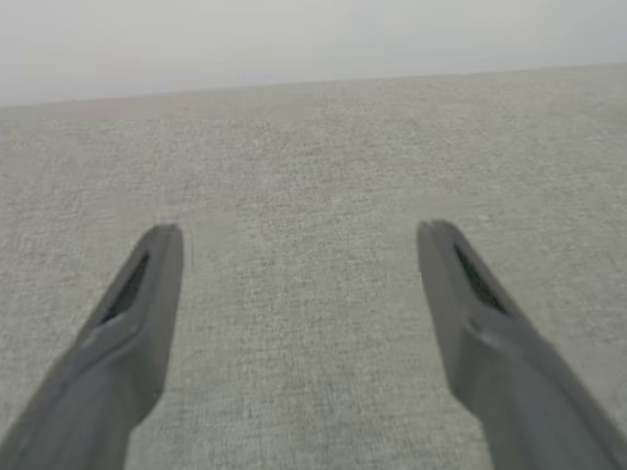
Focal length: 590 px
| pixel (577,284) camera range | 0.229m |
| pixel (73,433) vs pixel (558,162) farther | Pixel (558,162) |
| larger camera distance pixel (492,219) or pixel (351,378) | Pixel (492,219) |
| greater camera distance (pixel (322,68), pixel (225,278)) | Pixel (322,68) |
